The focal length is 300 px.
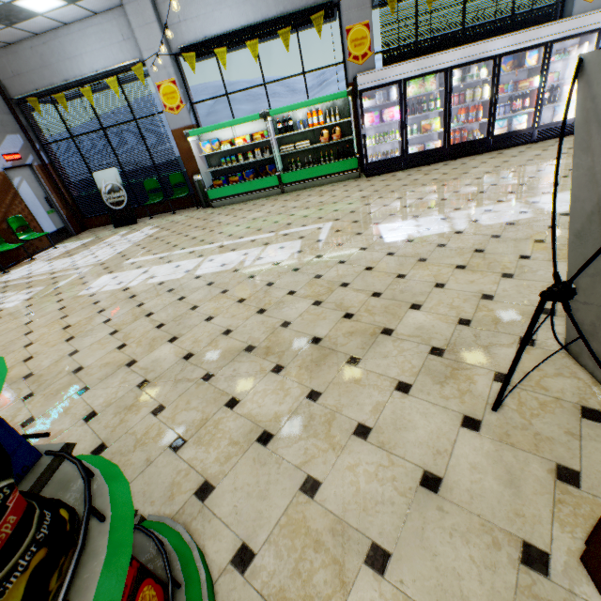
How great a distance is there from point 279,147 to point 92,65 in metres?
5.44

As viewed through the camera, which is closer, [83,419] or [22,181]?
[83,419]

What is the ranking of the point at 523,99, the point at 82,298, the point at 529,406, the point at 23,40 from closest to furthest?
1. the point at 529,406
2. the point at 82,298
3. the point at 523,99
4. the point at 23,40

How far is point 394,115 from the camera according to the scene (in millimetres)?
7500

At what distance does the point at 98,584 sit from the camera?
2.70ft

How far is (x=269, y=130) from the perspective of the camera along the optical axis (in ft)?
27.8

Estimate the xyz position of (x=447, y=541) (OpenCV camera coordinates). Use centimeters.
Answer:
(65, 106, 132)

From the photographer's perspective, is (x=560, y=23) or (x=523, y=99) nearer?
(x=560, y=23)

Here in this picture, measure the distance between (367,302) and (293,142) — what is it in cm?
726

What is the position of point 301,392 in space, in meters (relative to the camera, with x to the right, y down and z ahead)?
(0.01, 0.68, 2.21)

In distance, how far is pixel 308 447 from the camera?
184cm

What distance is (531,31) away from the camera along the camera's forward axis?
638 centimetres

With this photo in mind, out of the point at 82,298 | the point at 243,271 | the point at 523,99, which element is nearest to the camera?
the point at 243,271

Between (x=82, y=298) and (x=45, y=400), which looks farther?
(x=82, y=298)

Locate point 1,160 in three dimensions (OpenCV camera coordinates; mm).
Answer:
(-8165, -3832, 8203)

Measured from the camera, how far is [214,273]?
458cm

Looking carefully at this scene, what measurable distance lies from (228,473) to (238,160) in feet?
28.7

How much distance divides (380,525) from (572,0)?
36.5 ft

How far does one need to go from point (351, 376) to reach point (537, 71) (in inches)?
356

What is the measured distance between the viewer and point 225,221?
7348 mm

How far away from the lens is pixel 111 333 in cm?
364

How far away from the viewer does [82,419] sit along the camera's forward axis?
8.11ft

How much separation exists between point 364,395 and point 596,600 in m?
1.25
